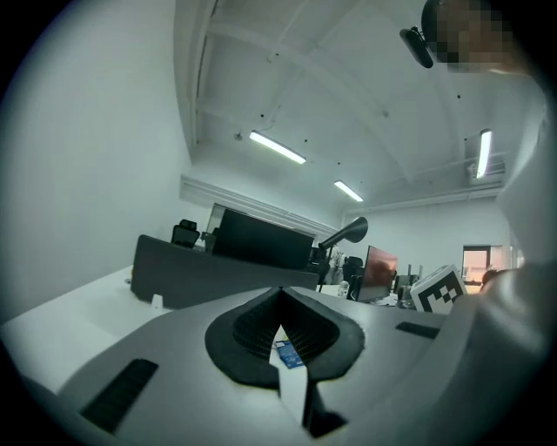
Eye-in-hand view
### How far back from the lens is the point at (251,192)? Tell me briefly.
Roughly 3.47 meters from the viewpoint.

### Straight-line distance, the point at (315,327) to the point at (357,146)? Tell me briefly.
Best guess: 3.36 meters.

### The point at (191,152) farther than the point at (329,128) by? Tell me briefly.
Around 0.52 meters, I think.

